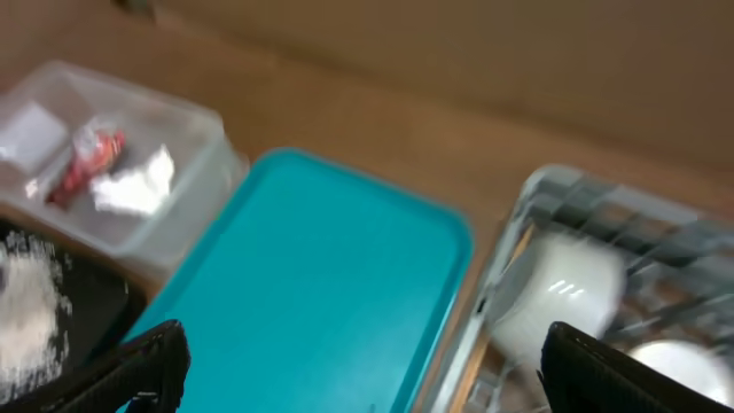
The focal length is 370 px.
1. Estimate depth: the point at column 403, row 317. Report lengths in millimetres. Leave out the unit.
395
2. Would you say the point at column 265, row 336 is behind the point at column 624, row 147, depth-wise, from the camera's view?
No.
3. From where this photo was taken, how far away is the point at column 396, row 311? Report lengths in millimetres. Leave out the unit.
400
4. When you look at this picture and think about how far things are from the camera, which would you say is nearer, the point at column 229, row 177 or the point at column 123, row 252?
point at column 123, row 252
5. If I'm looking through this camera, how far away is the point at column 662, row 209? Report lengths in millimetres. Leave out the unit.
317
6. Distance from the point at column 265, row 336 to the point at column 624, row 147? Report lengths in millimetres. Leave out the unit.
490
